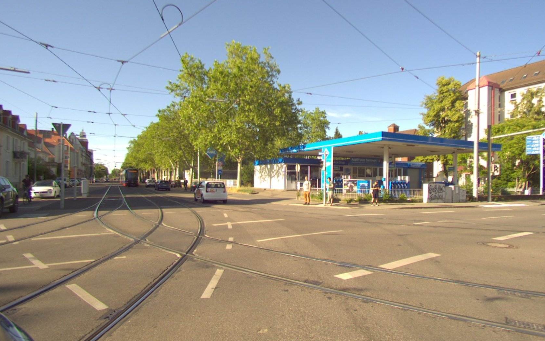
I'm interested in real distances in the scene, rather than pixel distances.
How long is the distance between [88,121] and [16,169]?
31.2 metres

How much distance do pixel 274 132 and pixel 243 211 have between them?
23.7m

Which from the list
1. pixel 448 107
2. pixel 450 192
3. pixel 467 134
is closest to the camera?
pixel 450 192

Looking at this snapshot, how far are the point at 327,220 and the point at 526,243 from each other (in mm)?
5912

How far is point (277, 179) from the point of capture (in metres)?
41.3

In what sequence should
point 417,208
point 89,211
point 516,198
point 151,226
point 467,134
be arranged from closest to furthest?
1. point 151,226
2. point 89,211
3. point 417,208
4. point 516,198
5. point 467,134

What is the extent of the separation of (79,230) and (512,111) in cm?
6582

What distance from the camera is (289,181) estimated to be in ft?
131

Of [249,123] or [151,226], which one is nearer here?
[151,226]

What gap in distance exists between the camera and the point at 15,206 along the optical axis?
15819mm

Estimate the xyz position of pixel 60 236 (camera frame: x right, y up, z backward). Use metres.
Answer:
(-5.10, -1.55, -7.88)

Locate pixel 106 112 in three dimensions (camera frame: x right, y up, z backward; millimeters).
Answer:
(-10369, 3509, -20535)

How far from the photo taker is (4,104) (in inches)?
1660

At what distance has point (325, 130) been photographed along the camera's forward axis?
258 feet

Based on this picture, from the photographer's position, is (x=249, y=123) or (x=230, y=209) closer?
(x=230, y=209)

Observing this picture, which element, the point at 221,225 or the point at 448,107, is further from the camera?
the point at 448,107

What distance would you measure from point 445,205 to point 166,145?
43723 mm

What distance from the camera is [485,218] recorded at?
13.4 metres

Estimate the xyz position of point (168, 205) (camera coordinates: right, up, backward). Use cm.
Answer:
(-587, -190, -1836)

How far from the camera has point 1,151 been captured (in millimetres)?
39451

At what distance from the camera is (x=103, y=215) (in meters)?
13.0

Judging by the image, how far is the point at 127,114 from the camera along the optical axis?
2099 cm

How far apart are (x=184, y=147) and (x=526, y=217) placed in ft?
175
